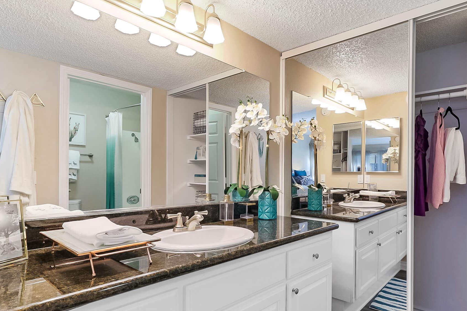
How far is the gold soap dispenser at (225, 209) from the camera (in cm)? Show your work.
Edge pixels: (227, 194), (226, 221)
Actual size ≈ 18.6 cm
Size in pixels = √((227 - 226)² + (221 - 194)²) = 27 px
Focal length ≈ 300 px
Distance = focal length · actual size / size in pixels = 300 · 18.6 / 27 = 206.7 cm
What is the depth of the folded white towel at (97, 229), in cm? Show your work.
Edge pixels: (72, 236), (140, 229)
Actual size ≈ 25.5 cm
Size in pixels = √((140 - 72)² + (236 - 229)²) = 68 px
Distance = focal length · actual size / size in pixels = 300 · 25.5 / 68 = 112.5 cm
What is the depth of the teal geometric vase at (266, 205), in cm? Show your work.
Edge pixels: (267, 191), (267, 219)
Actual size ≈ 20.1 cm
Size in pixels = 219 - 191 = 28 px
Distance = focal length · actual size / size in pixels = 300 · 20.1 / 28 = 215.4 cm
